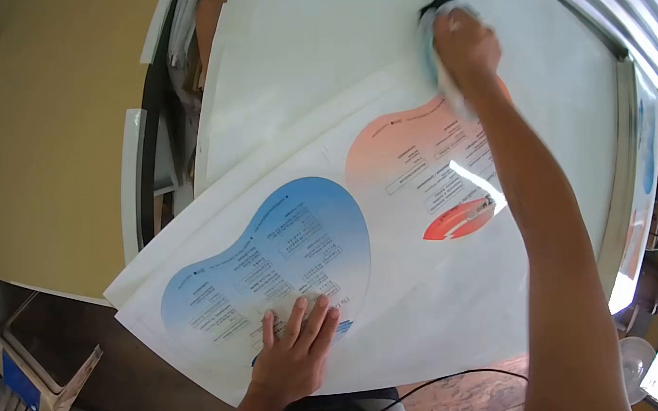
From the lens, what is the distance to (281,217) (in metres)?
0.346

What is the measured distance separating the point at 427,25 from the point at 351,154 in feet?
0.700

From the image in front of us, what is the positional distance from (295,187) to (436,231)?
0.206 metres

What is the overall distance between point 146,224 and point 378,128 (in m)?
0.369

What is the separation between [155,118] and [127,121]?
6.7 centimetres

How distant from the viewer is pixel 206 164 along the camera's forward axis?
32.0 centimetres

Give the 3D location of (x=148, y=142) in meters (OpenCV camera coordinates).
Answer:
(-0.273, -0.097, 0.372)

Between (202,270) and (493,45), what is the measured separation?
1.551 ft

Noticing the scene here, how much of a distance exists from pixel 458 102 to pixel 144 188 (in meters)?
0.462

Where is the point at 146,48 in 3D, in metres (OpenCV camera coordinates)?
(-0.261, -0.222, 0.308)

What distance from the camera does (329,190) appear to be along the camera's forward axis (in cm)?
35.6

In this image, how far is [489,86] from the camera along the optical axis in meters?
0.297

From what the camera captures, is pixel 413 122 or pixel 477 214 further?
pixel 477 214

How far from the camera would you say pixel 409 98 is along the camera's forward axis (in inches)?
13.88

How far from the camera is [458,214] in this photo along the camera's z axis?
394 mm

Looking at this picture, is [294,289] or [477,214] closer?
[294,289]

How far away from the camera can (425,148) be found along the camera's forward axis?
0.369 m

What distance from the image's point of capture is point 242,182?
0.331 m

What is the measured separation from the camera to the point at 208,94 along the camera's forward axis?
30.8 centimetres

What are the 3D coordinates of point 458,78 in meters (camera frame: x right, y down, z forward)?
(0.162, -0.167, 0.324)
